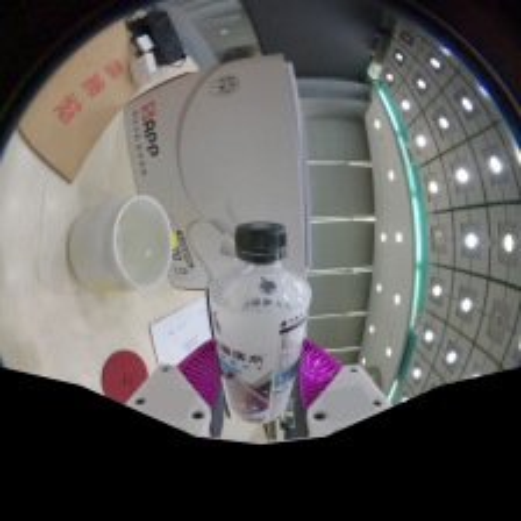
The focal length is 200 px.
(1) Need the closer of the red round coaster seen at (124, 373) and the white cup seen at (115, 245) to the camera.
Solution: The white cup is nearer the lens.
